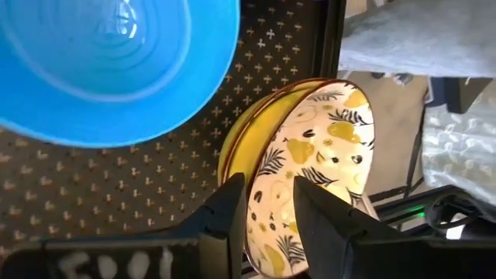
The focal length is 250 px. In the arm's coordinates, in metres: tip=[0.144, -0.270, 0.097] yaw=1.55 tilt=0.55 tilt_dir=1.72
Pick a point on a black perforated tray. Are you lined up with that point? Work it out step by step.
Black perforated tray: at (116, 186)
Going straight down, the gripper lands at: (244, 167)
Gap right in the image ≈ -0.059 m
Gap up in the image ≈ -0.023 m
Image right, in the arm's axes = (cos(yaw), sin(yaw)) = (cos(1.55), sin(1.55)) = (0.021, 1.000)
Image up, in the arm's axes = (-sin(yaw), cos(yaw)) = (-1.000, 0.021)
Move = gap right * image right + gap up * image up = -0.059 * (0.021, 1.000) + (-0.023) * (-1.000, 0.021) = (0.022, -0.059) m
Goal = tip + move = (0.144, -0.270) + (0.022, -0.059) = (0.166, -0.329) m
Distance to move = sqrt(0.022^2 + (-0.059)^2) = 0.063 m
Lined up (within 0.02 m)? 0.063 >= 0.02, so no
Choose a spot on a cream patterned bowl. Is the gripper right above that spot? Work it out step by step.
Cream patterned bowl: at (318, 163)
Going straight down, the gripper lands at: (244, 167)
Gap right in the image ≈ 0.073 m
Gap up in the image ≈ -0.017 m
Image right, in the arm's axes = (cos(yaw), sin(yaw)) = (cos(1.55), sin(1.55)) = (0.021, 1.000)
Image up, in the arm's axes = (-sin(yaw), cos(yaw)) = (-1.000, 0.021)
Move = gap right * image right + gap up * image up = 0.073 * (0.021, 1.000) + (-0.017) * (-1.000, 0.021) = (0.019, 0.073) m
Goal = tip + move = (0.144, -0.270) + (0.019, 0.073) = (0.163, -0.197) m
Distance to move = sqrt(0.019^2 + 0.073^2) = 0.075 m
Lined up (within 0.02 m)? 0.075 >= 0.02, so no
